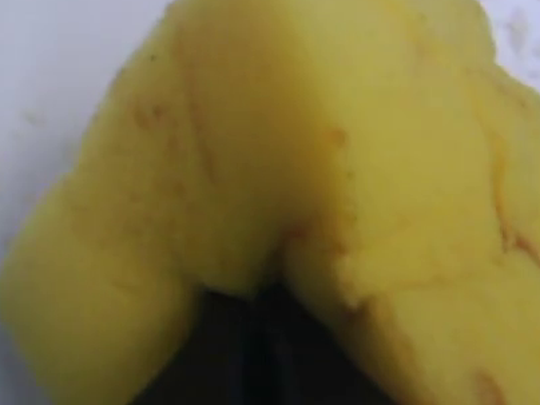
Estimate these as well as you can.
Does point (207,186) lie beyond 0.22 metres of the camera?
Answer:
No.
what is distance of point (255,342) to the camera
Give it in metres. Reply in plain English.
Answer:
Somewhere near 0.105 metres.
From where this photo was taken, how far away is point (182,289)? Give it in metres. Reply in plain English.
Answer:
0.110 metres, roughly.
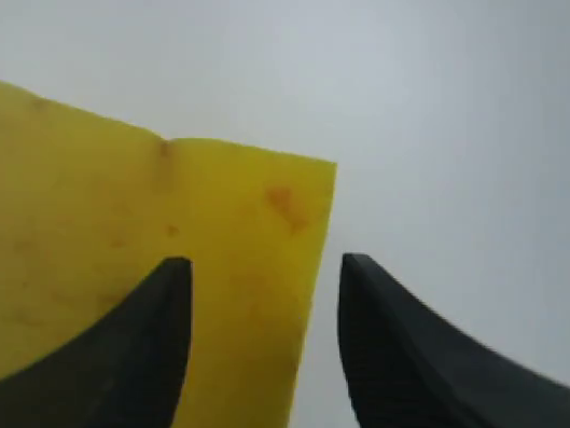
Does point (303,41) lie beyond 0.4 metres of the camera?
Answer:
No.
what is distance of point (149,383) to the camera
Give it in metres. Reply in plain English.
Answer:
Somewhere near 0.079 metres.
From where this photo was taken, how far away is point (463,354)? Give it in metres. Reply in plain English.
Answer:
0.079 metres, roughly.
